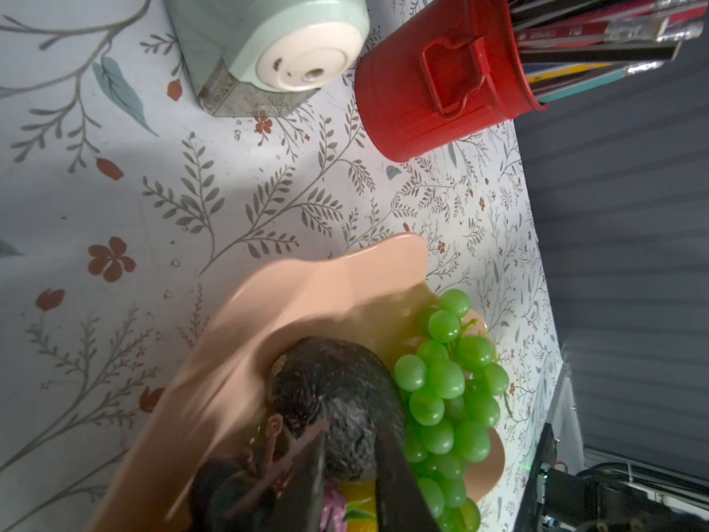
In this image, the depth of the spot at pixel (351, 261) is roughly 15.1 centimeters.
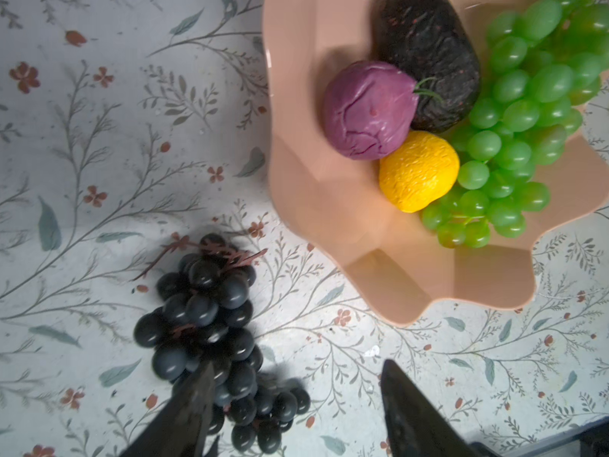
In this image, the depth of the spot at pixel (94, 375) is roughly 18.5 centimeters.
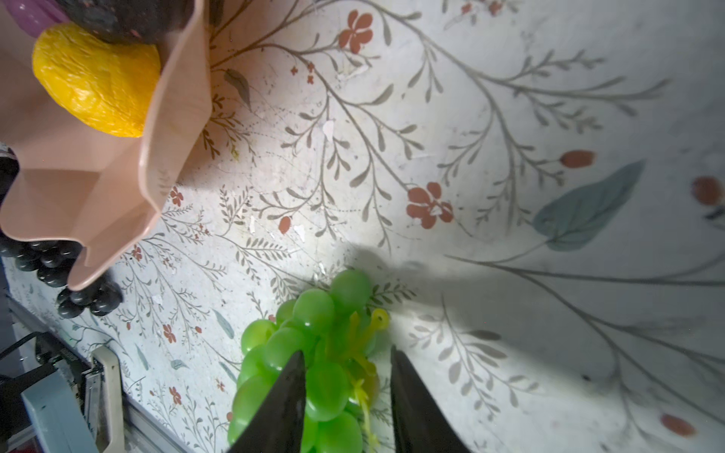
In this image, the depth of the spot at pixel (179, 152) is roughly 10.2 centimeters.
